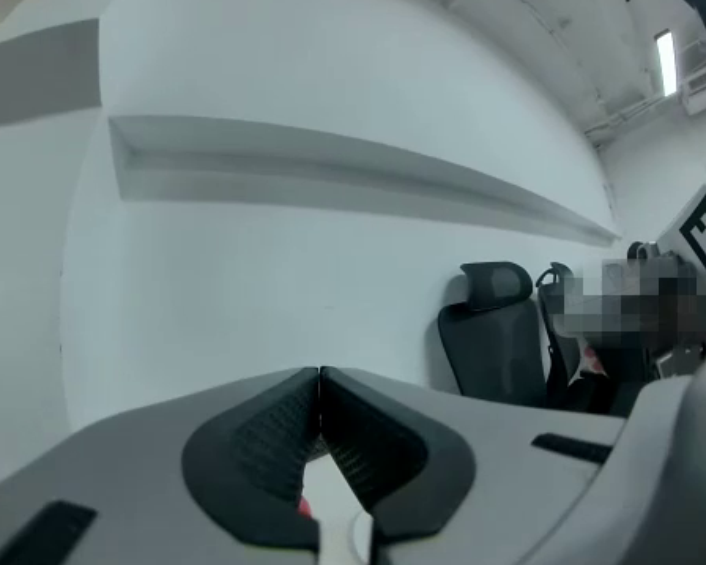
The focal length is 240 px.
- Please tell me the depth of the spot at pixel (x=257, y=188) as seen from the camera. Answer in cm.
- ~61.5 cm
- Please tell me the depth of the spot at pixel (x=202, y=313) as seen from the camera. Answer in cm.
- ~53.2 cm
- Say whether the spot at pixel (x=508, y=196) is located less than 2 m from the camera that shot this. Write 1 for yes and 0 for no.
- 1
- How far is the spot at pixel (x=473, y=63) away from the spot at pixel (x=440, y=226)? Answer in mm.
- ~1152 mm
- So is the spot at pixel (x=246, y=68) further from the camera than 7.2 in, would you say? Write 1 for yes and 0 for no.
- 1
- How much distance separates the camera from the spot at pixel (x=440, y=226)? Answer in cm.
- ~91.9 cm
